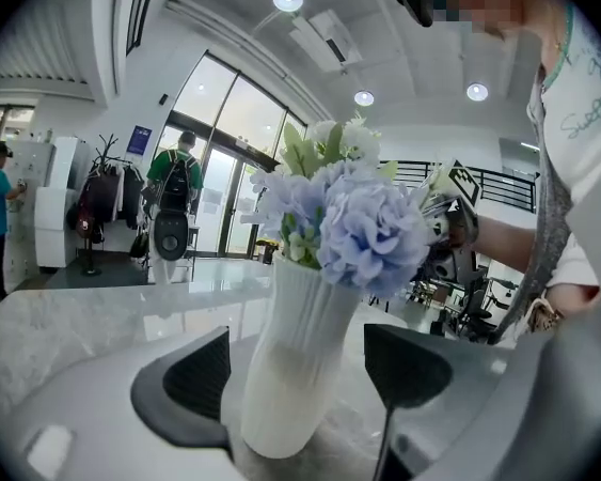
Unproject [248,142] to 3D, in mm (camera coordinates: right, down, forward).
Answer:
(-1196, -2272, 3331)

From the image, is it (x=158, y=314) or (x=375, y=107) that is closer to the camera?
(x=158, y=314)

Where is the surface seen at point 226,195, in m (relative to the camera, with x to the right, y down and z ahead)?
(-1.609, -1.007, 3.299)

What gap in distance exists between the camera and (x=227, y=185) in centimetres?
326.4

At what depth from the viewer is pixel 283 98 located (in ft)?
11.61

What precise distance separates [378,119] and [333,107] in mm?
1485

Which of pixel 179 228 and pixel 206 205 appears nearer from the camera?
pixel 179 228

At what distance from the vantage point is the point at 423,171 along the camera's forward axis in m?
3.37

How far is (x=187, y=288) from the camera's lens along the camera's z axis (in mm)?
458

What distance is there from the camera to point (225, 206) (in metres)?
3.33

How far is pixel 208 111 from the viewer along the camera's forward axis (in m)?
2.50

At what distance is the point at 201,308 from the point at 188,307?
35 millimetres

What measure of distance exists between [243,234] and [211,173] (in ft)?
5.13

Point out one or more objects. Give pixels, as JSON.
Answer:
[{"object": "white ribbed vase", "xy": [295, 368]}]

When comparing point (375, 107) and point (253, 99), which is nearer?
point (253, 99)

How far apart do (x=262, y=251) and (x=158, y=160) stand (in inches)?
123.10

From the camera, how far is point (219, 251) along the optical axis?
3397 millimetres

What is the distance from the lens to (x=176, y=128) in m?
2.21
